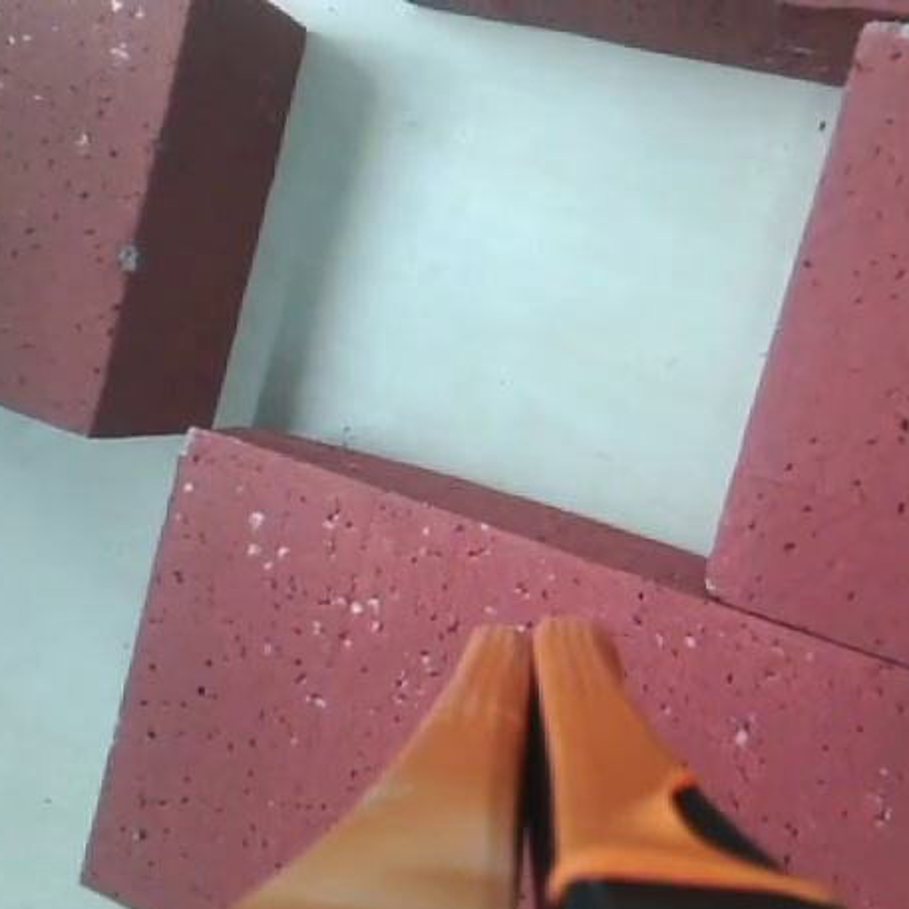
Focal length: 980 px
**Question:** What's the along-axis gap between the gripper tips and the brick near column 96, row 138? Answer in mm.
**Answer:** 152 mm

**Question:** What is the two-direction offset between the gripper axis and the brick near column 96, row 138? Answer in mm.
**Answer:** 107 mm left / 56 mm up

